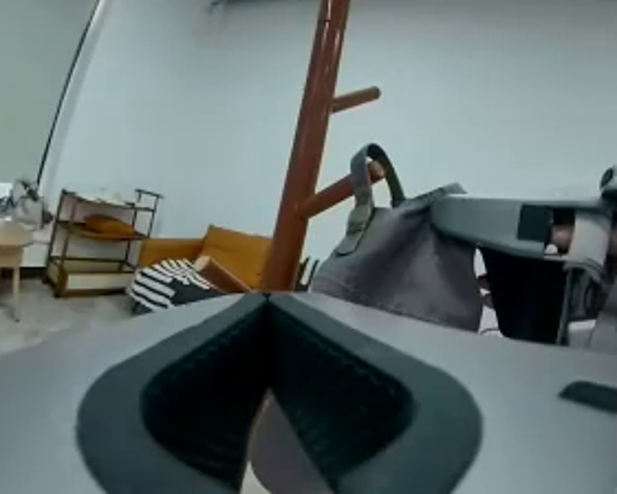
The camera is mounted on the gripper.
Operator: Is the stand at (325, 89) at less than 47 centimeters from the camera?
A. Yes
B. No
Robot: A
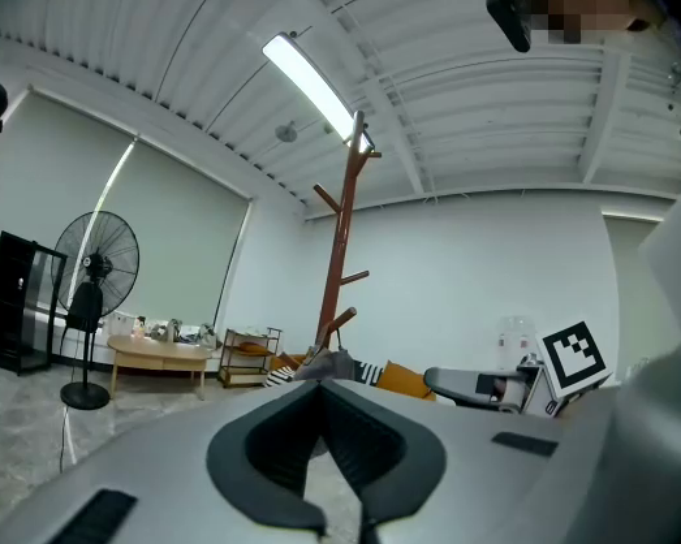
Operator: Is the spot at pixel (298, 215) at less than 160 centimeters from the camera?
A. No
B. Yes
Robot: A
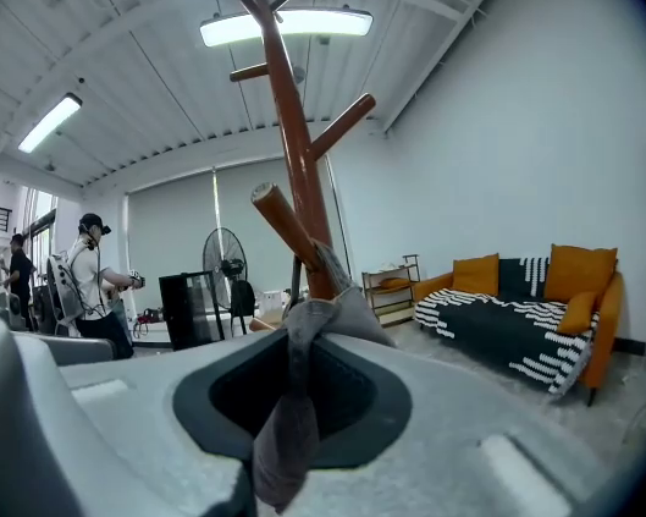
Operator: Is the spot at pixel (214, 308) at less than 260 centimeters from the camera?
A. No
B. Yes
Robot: B
